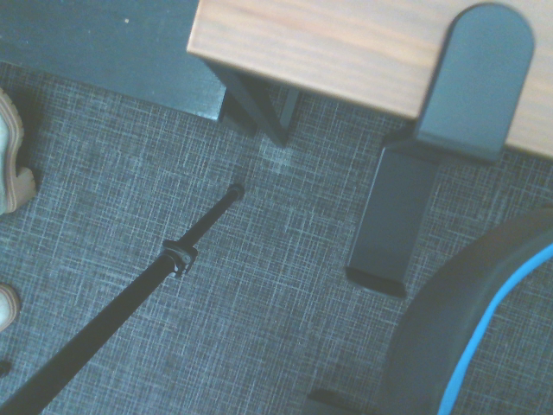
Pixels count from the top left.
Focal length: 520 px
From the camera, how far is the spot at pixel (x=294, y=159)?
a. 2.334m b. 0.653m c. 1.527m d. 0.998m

d

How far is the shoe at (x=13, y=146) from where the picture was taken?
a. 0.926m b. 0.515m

a

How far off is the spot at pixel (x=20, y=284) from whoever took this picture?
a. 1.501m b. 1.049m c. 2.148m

b

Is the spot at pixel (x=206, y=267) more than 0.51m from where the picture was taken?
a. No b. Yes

b

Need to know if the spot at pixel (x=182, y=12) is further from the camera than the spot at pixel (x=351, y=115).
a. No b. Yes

a

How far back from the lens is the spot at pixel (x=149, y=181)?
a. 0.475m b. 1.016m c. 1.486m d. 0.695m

b

